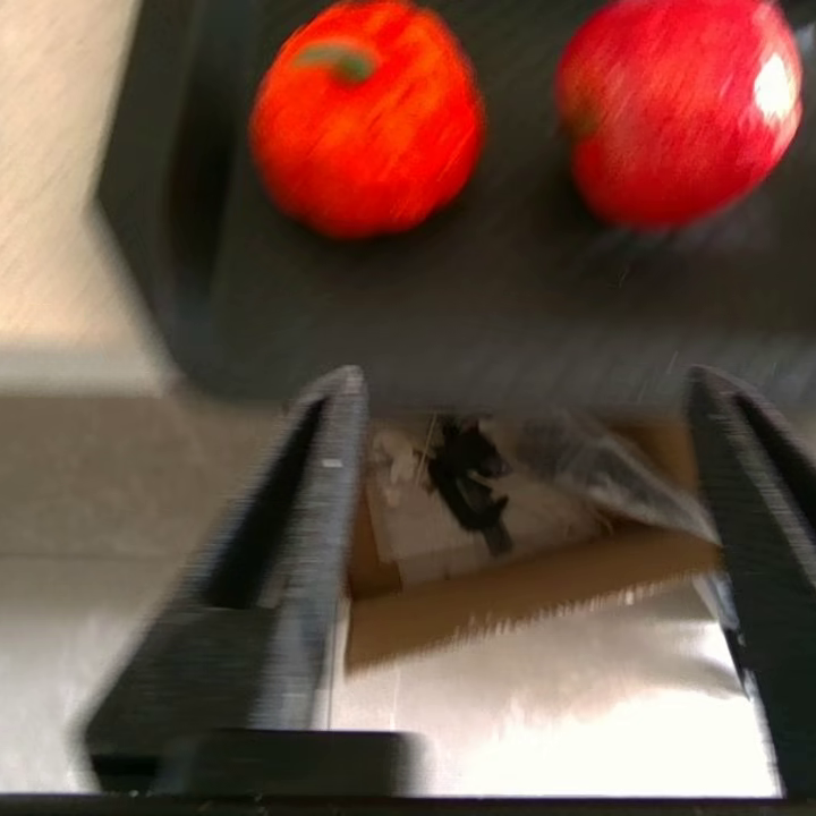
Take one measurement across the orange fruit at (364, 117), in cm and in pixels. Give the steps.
Real size ~ 8.6 cm
Opposite edges: (249, 138), (480, 97)
Size in pixels = sqrt((480 - 249)**2 + (138 - 97)**2) = 235 px
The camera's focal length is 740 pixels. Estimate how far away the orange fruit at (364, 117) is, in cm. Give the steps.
Distance = focal length * real size / size in pixels = 740 * 8.6 / 235 = 27.1 cm
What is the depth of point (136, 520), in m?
1.120
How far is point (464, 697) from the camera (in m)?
1.033
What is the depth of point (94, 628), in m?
1.051
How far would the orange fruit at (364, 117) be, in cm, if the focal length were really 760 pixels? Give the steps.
Distance = focal length * real size / size in pixels = 760 * 8.6 / 235 = 27.8 cm
